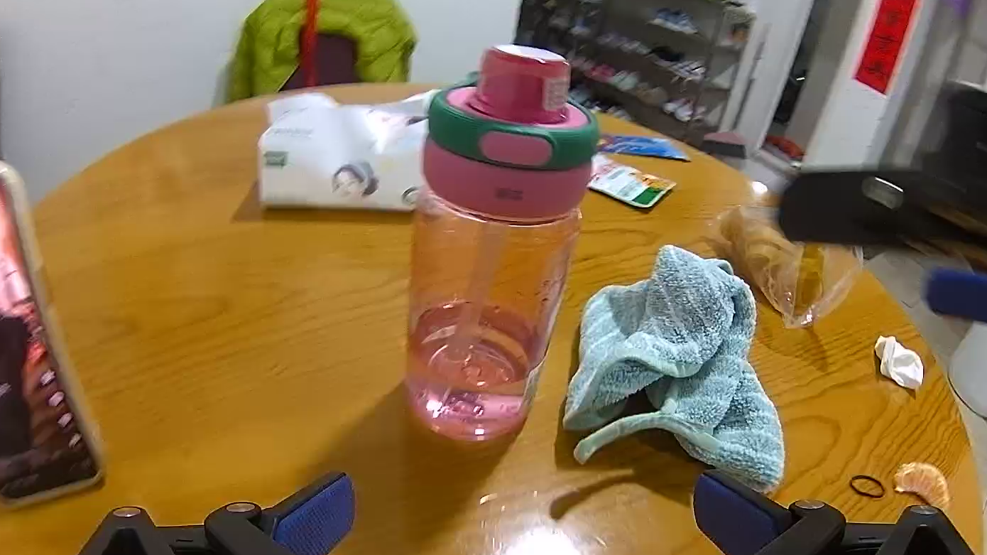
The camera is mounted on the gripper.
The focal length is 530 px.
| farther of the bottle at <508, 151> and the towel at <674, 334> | The towel. |
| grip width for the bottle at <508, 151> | 2.7 inches. |
